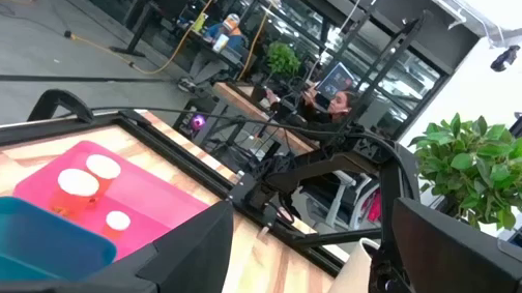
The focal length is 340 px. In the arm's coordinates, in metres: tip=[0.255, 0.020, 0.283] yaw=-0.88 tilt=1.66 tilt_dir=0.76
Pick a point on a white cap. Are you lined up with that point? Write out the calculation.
White cap: at (76, 181)
Spot straight below the gripper: below the image
Offset right in the image: about -0.164 m
Offset up in the image: about 0.285 m
Image right, in the arm's axes = (cos(yaw), sin(yaw)) = (cos(-0.88), sin(-0.88)) = (0.637, -0.771)
Image up, in the arm's axes = (-sin(yaw), cos(yaw)) = (0.771, 0.637)
Move = offset right * image right + offset up * image up = -0.164 * (0.637, -0.771) + 0.285 * (0.771, 0.637) = (0.115, 0.308) m
Goal = tip + move = (0.255, 0.020) + (0.115, 0.308) = (0.370, 0.328) m
Length of the move = sqrt(0.115^2 + 0.308^2) = 0.329 m
Lined up (within 0.02 m)? 0.329 >= 0.02, so no
